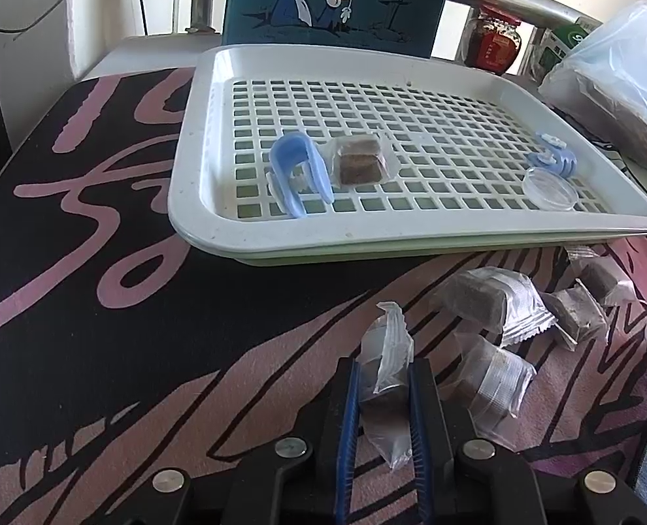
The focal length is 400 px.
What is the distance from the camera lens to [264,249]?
14.1 cm

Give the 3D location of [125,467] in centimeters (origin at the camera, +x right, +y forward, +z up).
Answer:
(-6.9, 11.1, -6.7)

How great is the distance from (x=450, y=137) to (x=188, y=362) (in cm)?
24.3

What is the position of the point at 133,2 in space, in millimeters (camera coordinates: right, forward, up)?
(-315, 483, 402)

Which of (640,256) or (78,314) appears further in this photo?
(640,256)

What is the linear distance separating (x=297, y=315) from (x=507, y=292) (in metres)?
0.086

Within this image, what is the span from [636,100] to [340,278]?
0.484 meters

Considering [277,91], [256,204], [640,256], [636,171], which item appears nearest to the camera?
[256,204]

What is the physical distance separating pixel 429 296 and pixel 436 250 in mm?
27

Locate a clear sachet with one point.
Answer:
[388, 352]

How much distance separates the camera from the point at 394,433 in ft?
0.377

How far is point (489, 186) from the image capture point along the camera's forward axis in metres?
0.240

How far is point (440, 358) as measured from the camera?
0.158 meters

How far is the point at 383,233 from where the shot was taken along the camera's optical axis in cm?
15.2

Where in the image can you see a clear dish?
[549, 189]

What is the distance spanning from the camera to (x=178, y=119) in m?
0.270

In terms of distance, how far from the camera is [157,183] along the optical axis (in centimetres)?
21.6

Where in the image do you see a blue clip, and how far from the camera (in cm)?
(292, 148), 18.7 cm

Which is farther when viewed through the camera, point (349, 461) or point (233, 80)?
point (233, 80)

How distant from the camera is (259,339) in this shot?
155mm
